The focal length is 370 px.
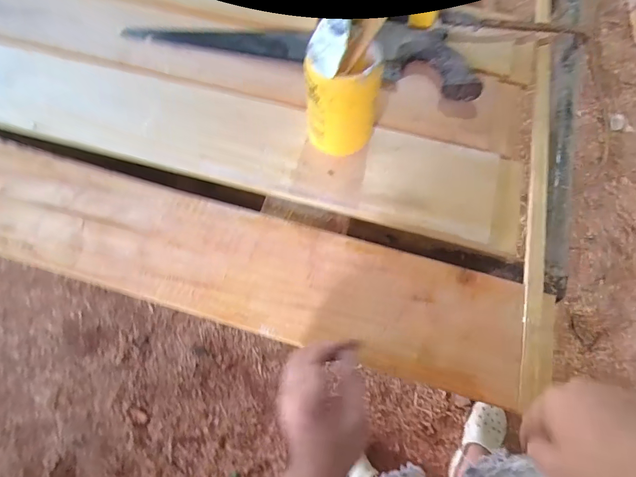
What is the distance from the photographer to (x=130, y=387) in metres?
1.20

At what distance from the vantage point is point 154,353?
4.116 ft

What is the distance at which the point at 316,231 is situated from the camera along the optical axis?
0.50 m

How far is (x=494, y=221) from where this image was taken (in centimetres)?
51.6

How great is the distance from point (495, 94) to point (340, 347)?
477 millimetres

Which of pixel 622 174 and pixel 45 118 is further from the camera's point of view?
pixel 622 174

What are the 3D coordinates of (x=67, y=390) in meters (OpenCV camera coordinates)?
(-0.803, 0.488, 1.193)

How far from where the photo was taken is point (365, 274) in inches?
19.03

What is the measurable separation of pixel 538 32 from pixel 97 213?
2.592 ft

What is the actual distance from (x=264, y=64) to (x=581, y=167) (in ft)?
4.79

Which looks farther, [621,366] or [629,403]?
[621,366]

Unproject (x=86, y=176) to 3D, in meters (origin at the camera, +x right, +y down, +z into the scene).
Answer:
(-0.347, -0.093, 0.558)

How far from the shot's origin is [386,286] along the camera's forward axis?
0.48 metres

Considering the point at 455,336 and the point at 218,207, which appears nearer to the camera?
the point at 455,336

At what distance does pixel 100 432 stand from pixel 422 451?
38.94 inches

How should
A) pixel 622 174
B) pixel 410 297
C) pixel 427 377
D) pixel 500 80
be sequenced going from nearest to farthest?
pixel 427 377
pixel 410 297
pixel 500 80
pixel 622 174

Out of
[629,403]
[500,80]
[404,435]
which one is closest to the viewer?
[629,403]

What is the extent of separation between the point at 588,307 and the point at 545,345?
1.01 m

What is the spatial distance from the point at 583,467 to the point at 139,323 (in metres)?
1.29

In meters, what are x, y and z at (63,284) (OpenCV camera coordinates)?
(-0.913, 0.165, 1.337)

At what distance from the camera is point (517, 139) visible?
22.43 inches

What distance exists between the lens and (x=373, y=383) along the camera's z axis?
1.20 meters

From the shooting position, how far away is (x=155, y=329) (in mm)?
1291
